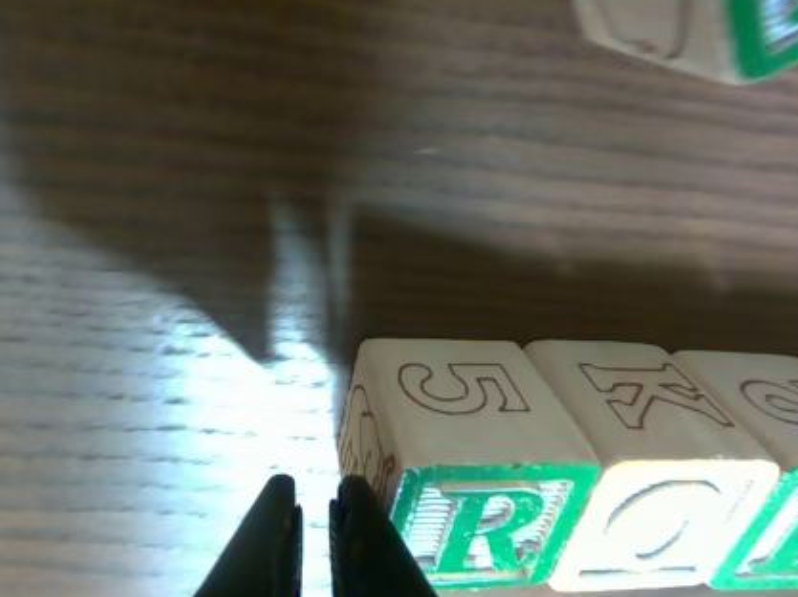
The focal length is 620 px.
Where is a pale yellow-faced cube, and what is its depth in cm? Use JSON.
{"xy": [691, 473], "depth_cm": 9.0}
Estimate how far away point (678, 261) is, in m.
0.11
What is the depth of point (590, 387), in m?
0.10
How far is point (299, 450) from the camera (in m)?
0.12
